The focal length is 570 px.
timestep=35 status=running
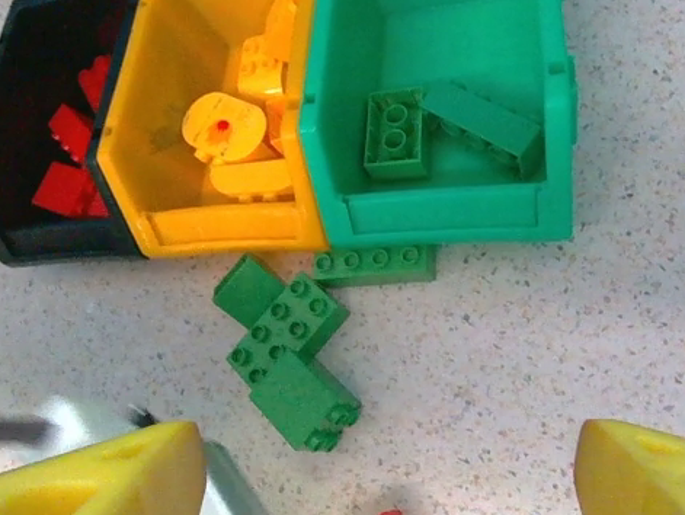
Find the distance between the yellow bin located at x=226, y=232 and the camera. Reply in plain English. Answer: 31.9 cm, roughly.
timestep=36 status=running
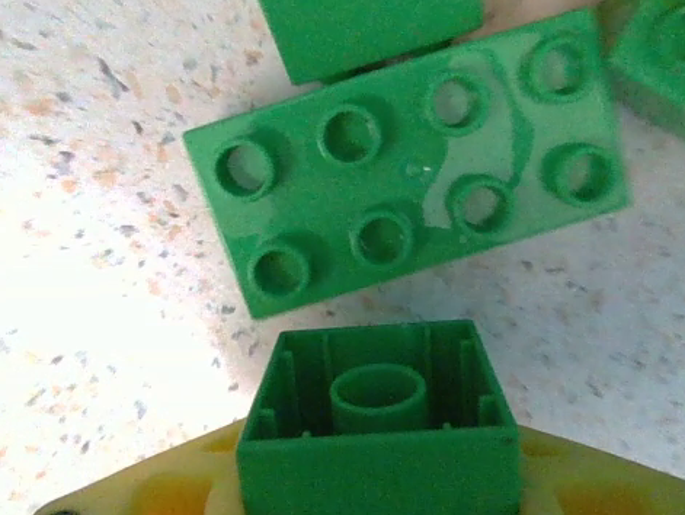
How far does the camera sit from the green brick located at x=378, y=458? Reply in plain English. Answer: 6.5 cm or so.
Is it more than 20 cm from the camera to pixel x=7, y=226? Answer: No
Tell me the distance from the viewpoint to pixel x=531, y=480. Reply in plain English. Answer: 6.9 cm, roughly.
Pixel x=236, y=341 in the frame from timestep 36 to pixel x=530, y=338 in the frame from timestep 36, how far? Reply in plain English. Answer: Roughly 5.9 cm in a straight line.
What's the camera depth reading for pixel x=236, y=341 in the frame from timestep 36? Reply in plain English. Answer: The camera is 11.4 cm from pixel x=236, y=341 in the frame from timestep 36.
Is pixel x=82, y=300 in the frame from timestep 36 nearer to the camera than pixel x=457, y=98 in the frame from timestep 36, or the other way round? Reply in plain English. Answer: That's pixel x=457, y=98 in the frame from timestep 36.
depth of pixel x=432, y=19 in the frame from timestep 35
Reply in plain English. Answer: Pixel x=432, y=19 in the frame from timestep 35 sits about 35.1 cm away.
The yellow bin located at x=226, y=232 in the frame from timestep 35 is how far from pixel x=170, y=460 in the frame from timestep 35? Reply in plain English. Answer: 24.4 cm
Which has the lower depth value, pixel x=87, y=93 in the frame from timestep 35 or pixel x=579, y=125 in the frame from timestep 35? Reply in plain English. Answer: That would be pixel x=579, y=125 in the frame from timestep 35.
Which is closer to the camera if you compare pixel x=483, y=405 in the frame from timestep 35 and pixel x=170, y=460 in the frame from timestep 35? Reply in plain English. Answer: Going with pixel x=170, y=460 in the frame from timestep 35.
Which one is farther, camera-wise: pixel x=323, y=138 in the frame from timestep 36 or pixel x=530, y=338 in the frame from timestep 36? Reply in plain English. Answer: Pixel x=530, y=338 in the frame from timestep 36 lies farther out.
